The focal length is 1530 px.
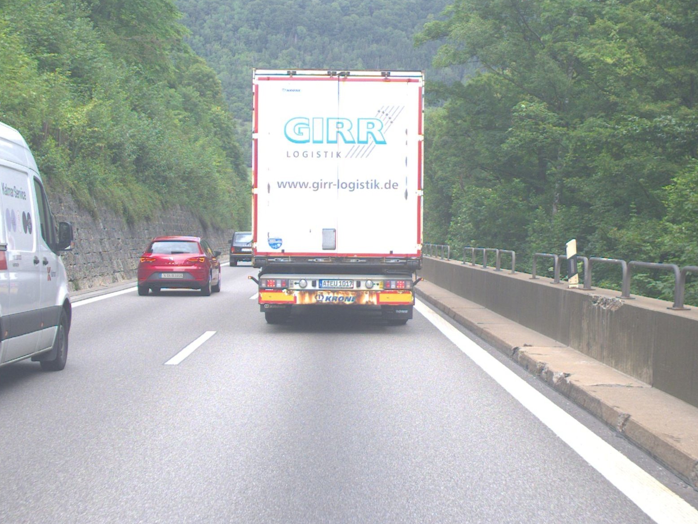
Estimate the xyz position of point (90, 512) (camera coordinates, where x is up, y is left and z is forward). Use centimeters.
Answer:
(-136, 141, 838)

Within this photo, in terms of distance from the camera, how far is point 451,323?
2593 centimetres

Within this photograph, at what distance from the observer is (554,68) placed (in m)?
61.7

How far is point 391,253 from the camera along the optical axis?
2214cm

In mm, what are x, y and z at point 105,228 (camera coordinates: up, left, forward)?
(918, 6778, 42643)

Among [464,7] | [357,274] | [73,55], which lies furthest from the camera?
[464,7]

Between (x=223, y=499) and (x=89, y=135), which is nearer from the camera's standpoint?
(x=223, y=499)

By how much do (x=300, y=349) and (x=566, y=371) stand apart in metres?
5.05

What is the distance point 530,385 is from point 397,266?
6.77 m

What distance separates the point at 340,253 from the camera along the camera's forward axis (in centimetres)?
2208

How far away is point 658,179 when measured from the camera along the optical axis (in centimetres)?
4398

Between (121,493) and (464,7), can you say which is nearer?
(121,493)

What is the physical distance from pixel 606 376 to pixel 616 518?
6874 millimetres

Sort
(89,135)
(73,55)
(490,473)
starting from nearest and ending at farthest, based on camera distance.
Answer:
(490,473)
(89,135)
(73,55)

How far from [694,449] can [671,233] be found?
103 feet

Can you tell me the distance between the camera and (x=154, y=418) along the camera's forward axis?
12445mm

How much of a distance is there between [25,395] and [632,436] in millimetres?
5747

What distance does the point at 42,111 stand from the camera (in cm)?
3588

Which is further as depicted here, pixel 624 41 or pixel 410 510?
pixel 624 41

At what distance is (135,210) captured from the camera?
162ft

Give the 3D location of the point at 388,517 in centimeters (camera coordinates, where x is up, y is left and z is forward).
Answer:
(-137, -21, 827)

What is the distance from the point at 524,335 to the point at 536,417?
8222 mm

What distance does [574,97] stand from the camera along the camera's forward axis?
2365 inches
